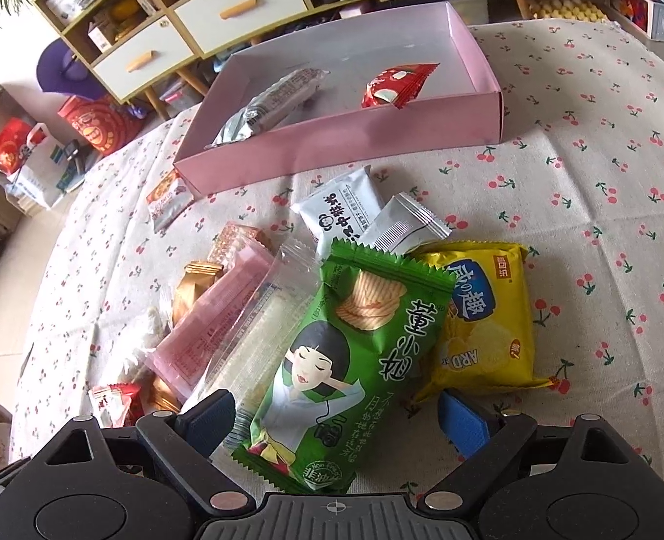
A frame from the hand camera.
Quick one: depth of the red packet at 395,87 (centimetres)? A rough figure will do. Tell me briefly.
In camera coordinates, the red packet at 395,87 has a depth of 22 cm.
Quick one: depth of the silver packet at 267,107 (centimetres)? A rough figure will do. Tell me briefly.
In camera coordinates, the silver packet at 267,107 has a depth of 26 cm.
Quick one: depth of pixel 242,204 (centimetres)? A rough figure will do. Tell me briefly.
In camera coordinates, pixel 242,204 has a depth of 28 cm.
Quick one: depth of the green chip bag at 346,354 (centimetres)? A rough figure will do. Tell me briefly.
In camera coordinates, the green chip bag at 346,354 has a depth of 14 cm.
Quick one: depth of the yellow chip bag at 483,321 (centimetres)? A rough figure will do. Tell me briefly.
In camera coordinates, the yellow chip bag at 483,321 has a depth of 15 cm.
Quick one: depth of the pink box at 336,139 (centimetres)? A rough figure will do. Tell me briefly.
In camera coordinates, the pink box at 336,139 has a depth of 25 cm.
